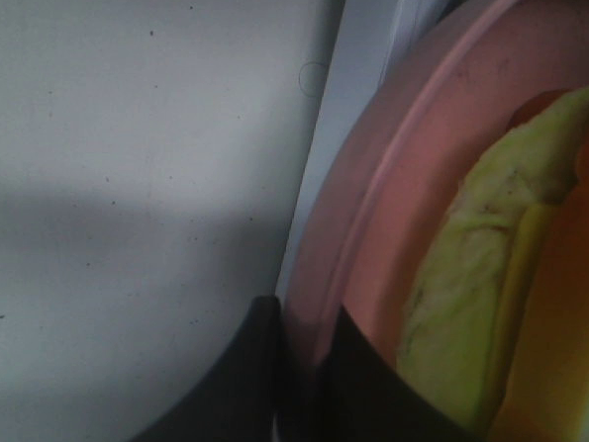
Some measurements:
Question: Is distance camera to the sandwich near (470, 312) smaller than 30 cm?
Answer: yes

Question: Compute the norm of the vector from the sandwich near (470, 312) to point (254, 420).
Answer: About 7.5 cm, straight-line.

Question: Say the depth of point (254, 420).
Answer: 7.0 cm, roughly.

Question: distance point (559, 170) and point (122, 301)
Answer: Around 14.2 cm, point to point.

